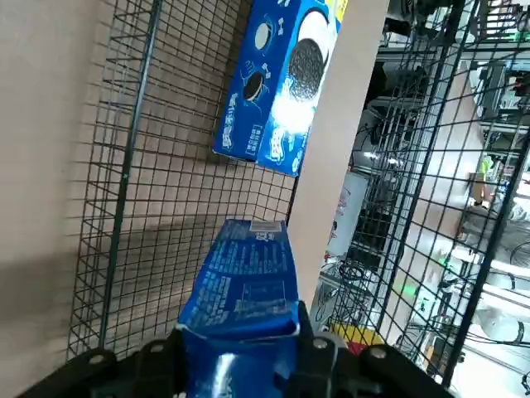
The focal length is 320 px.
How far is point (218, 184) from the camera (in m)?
0.305
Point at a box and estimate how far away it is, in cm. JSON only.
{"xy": [290, 39], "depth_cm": 24.1}
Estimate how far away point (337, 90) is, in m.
0.449
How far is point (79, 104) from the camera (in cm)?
19.6
